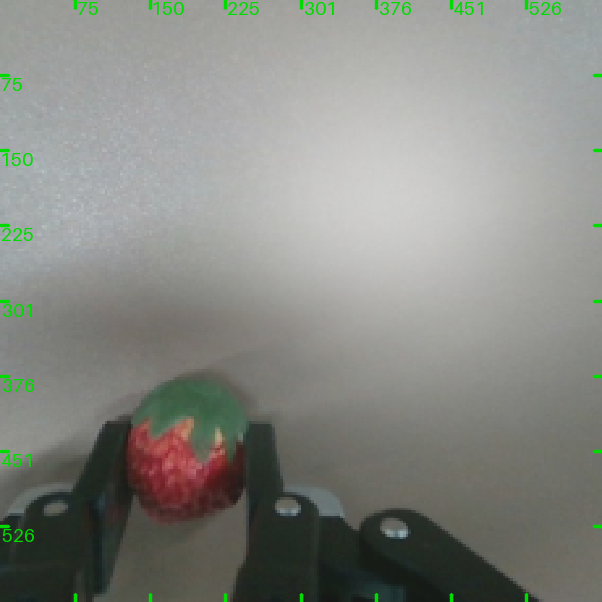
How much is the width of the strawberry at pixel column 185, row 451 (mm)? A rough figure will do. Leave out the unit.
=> 26
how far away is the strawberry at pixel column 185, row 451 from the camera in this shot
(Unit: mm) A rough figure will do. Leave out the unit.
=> 137
